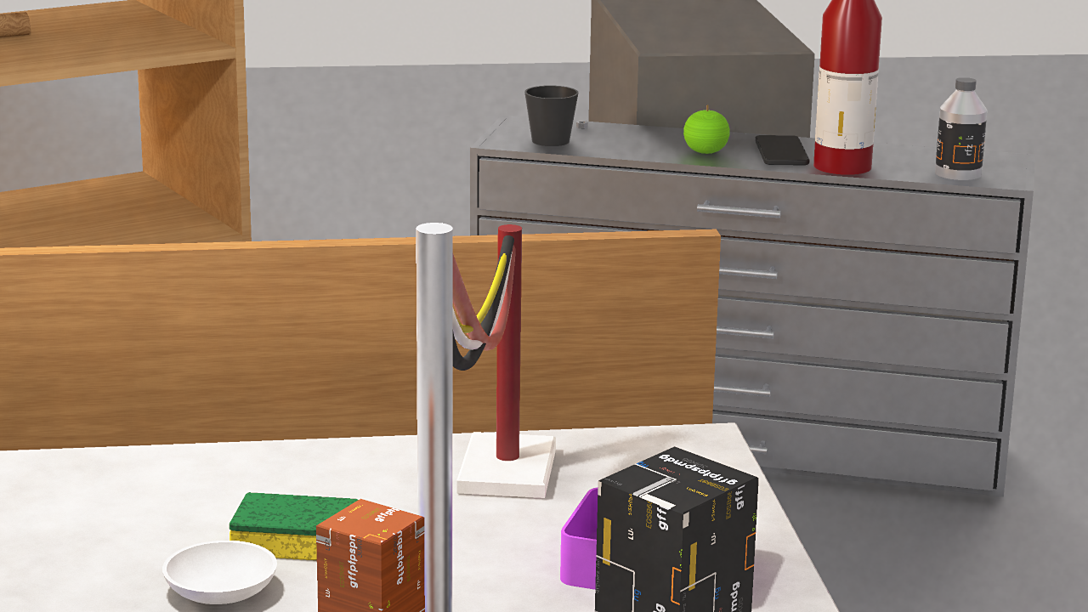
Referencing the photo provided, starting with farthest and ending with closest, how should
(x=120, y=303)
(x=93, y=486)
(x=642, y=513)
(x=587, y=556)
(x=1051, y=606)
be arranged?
(x=1051, y=606), (x=120, y=303), (x=93, y=486), (x=587, y=556), (x=642, y=513)

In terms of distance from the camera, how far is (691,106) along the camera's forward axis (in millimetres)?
3476

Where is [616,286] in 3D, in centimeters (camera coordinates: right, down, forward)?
(6.6, -1.7, 193.8)

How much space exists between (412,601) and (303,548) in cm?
37.9

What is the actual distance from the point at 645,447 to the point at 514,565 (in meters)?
0.246

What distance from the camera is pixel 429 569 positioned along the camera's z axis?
1.307 meters

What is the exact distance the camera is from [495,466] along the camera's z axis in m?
1.715

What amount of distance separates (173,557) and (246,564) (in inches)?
2.10

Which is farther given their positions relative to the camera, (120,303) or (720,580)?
(120,303)

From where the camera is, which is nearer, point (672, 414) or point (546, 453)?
point (546, 453)

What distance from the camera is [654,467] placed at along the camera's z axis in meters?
1.275

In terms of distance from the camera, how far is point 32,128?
524.0 centimetres

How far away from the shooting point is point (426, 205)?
15.409 ft

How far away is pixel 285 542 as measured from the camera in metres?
1.581

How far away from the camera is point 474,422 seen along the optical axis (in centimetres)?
196.5

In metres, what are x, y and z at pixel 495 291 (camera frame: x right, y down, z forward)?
(-0.036, -0.010, 1.563)

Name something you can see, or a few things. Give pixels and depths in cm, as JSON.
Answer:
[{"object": "bowl", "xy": [219, 571], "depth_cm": 155.7}]

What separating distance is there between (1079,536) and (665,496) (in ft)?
6.868
